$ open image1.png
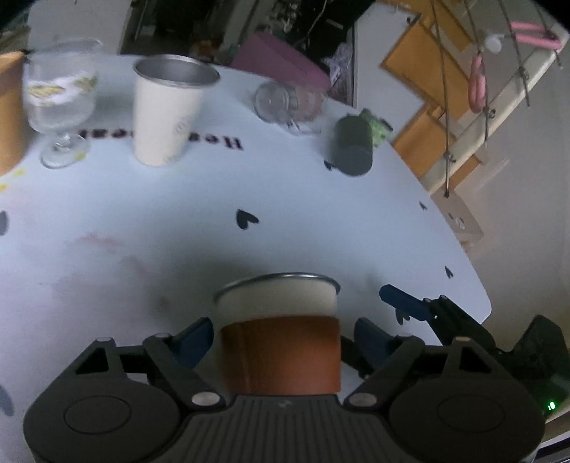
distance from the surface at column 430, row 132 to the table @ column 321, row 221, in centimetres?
56.5 cm

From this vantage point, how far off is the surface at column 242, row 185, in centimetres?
27.9 cm

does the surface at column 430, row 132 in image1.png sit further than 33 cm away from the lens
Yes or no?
yes

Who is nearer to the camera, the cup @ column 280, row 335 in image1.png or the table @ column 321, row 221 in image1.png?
the cup

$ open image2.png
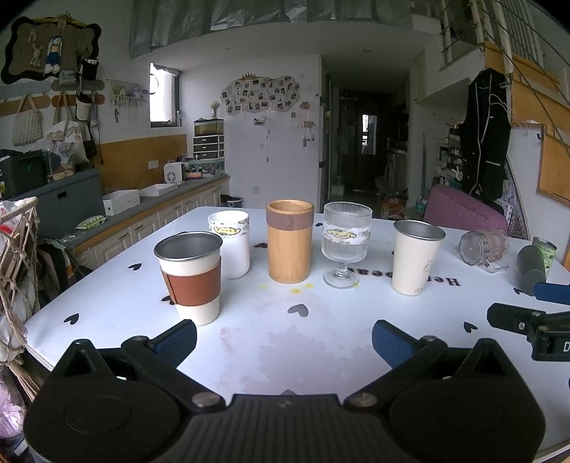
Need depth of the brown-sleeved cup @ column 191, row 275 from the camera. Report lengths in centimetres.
27.3 cm

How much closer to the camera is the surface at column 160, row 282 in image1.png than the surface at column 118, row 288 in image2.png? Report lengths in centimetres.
20.4 cm

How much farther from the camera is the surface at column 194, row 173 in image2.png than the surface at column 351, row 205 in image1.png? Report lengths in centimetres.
226.3 cm

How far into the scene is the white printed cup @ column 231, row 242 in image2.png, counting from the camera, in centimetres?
38.4 cm

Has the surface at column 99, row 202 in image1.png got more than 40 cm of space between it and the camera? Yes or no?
no

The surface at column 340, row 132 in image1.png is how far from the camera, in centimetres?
40.0 cm

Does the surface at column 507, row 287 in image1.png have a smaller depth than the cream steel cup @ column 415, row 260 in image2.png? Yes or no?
no

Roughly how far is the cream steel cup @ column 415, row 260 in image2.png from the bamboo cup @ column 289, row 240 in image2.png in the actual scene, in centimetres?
18.3 cm

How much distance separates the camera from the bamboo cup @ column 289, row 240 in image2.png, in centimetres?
37.8 cm

